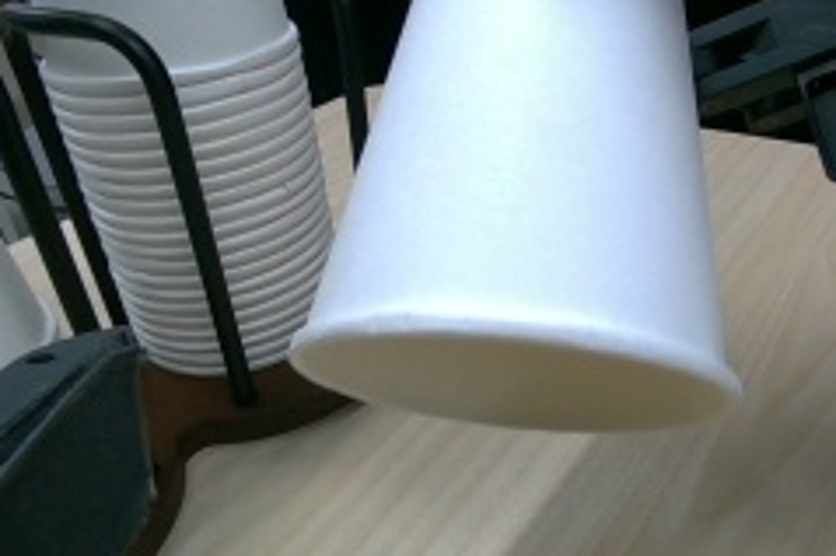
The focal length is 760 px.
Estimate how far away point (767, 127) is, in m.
0.200
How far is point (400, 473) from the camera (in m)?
0.223
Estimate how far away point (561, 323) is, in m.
0.104
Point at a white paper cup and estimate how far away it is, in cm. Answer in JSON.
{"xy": [512, 312], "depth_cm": 10.5}
